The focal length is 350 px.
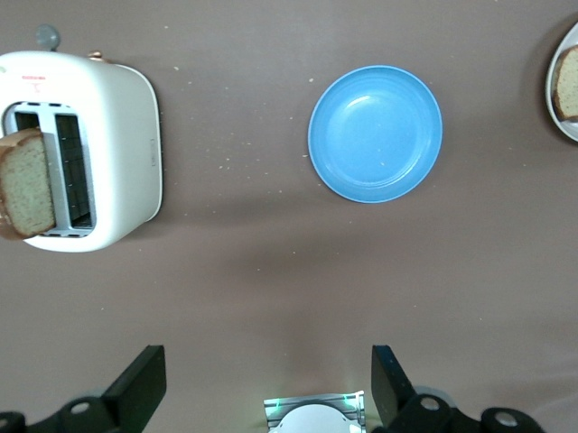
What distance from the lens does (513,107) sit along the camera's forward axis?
1.739 feet

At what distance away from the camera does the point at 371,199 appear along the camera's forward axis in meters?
0.55

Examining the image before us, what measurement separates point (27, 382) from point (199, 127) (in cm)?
59.3

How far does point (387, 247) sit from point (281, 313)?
22.1cm

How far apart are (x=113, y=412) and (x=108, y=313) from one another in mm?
589

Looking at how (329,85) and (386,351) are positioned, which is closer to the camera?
(386,351)

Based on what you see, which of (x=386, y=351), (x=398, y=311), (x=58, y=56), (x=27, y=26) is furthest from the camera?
(x=398, y=311)

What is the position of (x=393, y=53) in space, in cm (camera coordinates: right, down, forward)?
(14.7, -24.2, 50.5)

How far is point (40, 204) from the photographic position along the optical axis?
37.8 cm

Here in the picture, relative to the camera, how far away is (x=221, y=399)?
2.241 feet

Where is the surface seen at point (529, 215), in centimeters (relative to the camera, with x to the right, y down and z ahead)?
(39.8, -0.9, 58.1)

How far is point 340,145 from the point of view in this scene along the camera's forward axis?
0.54 m

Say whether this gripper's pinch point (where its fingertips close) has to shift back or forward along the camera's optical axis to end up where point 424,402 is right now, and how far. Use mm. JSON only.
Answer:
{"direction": "back", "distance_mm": 60}

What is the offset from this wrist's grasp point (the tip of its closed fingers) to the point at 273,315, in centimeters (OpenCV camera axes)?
(-2.3, 10.8, 46.4)

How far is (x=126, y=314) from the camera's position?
2.044 ft

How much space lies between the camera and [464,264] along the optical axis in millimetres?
605

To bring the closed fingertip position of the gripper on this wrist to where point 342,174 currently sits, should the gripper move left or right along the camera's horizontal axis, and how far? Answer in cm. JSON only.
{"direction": "right", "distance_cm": 8.9}

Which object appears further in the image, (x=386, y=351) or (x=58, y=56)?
(x=58, y=56)

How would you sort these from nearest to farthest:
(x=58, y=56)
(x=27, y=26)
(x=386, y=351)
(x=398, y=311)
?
(x=386, y=351) < (x=58, y=56) < (x=27, y=26) < (x=398, y=311)

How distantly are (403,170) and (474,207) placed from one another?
143 millimetres

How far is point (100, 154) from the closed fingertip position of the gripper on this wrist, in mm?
322

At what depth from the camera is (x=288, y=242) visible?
0.59 m

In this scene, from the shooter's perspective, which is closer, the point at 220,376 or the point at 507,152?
the point at 507,152

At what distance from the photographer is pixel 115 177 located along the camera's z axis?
396 mm

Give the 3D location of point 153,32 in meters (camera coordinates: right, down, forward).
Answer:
(-0.195, -0.267, 0.491)

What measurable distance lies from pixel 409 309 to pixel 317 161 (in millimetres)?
322

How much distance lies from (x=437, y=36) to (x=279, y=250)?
402 mm
